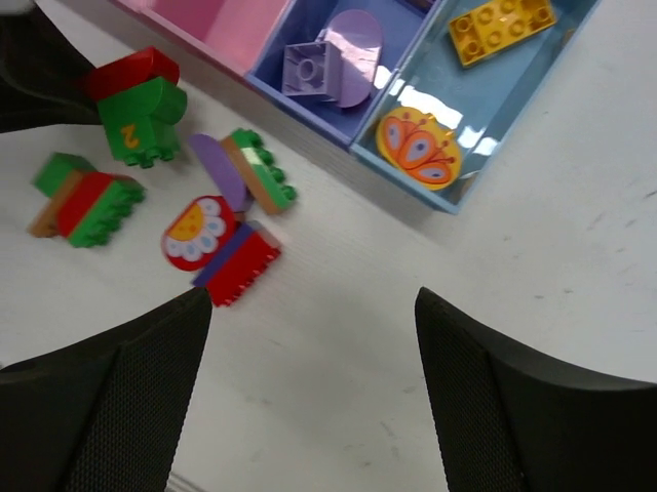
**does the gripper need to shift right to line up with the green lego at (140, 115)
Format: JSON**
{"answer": false}

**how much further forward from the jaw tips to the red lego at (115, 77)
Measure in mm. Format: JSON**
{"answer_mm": 161}

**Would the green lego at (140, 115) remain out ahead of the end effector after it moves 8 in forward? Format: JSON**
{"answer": false}

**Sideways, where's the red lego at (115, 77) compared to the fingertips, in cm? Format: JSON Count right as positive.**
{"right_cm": -12.9}

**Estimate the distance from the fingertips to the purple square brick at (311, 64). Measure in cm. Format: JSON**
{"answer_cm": 17.5}

